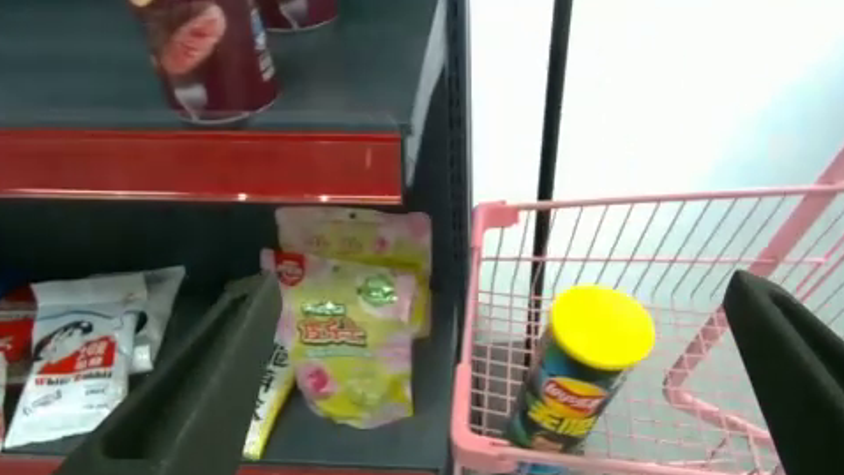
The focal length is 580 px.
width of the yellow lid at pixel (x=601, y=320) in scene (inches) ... 2.8
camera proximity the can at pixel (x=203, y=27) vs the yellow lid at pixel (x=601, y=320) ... can
